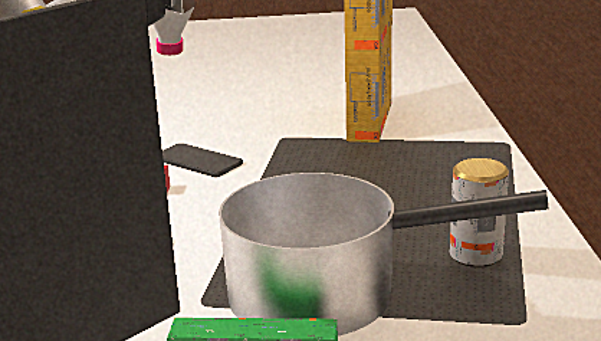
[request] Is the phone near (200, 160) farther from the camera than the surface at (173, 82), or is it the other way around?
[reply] The surface at (173, 82).
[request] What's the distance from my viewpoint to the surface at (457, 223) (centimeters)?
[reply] 112.7 centimetres.
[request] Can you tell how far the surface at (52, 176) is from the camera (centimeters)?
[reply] 74.4 centimetres.
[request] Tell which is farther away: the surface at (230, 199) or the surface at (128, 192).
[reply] The surface at (230, 199).
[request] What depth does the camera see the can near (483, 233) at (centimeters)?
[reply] 111.5 centimetres.
